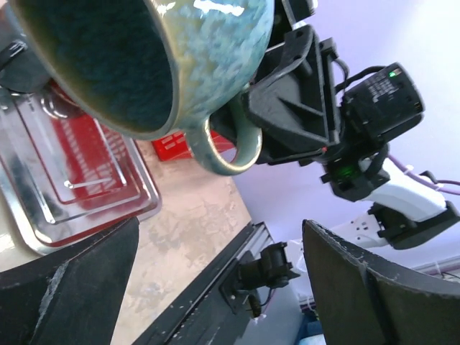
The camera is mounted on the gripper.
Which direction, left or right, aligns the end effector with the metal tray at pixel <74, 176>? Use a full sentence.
To center on the metal tray at pixel <74, 176>, the arm must translate left.
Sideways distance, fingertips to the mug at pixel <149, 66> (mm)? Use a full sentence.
Centering the tool tip on the mug at pixel <149, 66> calls for a sideways translation of 42 mm to the left.
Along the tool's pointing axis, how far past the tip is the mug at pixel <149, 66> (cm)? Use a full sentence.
Depth-wise, along the approach, the mug at pixel <149, 66> lies in front of the fingers by 7.7 cm.
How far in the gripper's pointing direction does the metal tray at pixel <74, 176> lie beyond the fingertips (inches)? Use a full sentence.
The fingertips would draw even with the metal tray at pixel <74, 176> after a forward move of 7.8 in.
